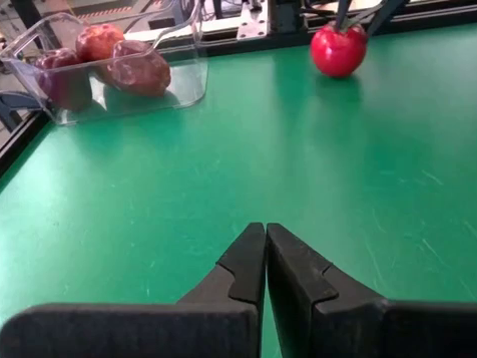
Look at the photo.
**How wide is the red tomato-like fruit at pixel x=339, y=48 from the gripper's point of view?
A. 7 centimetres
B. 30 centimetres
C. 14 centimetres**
A

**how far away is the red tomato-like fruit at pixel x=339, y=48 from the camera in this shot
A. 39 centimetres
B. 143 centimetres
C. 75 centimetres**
A

